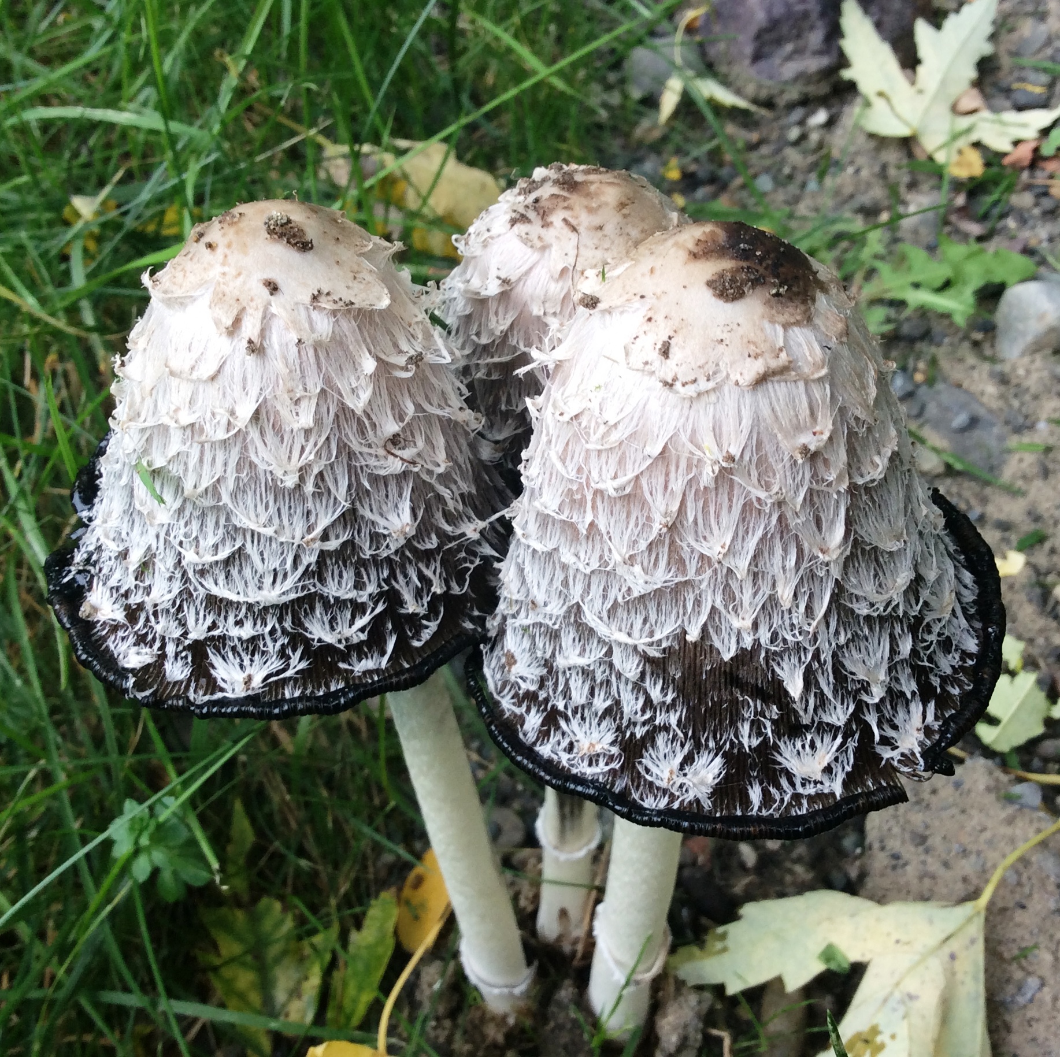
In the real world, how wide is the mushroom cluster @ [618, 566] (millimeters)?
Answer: 121 mm
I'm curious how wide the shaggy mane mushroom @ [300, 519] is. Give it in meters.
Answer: 0.060 m
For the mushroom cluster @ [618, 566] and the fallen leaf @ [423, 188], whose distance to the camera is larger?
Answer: The fallen leaf
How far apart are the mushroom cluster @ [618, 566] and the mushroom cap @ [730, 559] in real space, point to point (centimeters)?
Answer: 1.4 cm
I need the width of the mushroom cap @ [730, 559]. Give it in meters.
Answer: 0.078 m
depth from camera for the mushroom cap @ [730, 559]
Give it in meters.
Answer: 0.185 m
